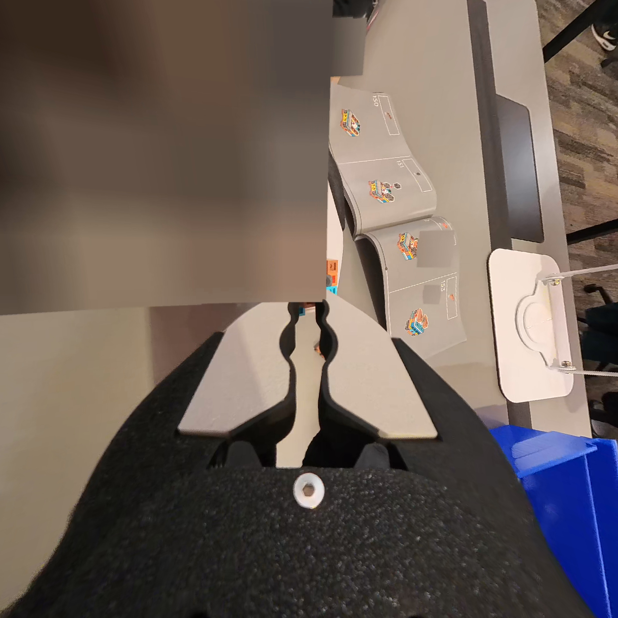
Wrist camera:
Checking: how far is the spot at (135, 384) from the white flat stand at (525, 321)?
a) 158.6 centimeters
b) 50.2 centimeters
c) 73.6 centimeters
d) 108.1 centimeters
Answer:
b
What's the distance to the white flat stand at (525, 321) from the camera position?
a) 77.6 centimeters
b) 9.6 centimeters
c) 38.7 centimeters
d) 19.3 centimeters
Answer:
c
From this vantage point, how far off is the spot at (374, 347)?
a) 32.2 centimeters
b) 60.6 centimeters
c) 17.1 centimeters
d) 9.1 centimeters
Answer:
d
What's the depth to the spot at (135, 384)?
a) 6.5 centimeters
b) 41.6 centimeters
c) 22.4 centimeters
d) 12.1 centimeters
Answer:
c
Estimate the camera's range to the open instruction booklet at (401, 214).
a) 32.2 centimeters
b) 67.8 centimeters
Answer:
a
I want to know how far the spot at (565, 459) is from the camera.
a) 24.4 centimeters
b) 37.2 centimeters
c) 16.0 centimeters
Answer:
a
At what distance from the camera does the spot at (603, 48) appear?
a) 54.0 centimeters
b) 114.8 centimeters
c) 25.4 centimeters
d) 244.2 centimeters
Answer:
d
